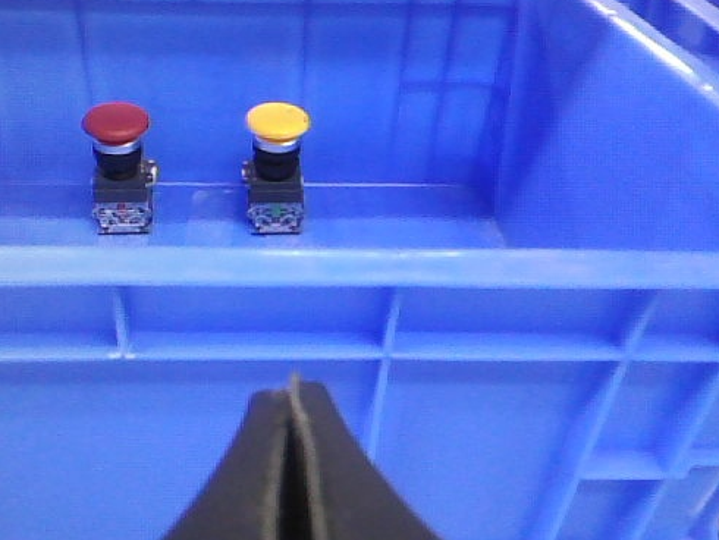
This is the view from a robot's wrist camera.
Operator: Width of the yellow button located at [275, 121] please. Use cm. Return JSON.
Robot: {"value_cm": 3.4}
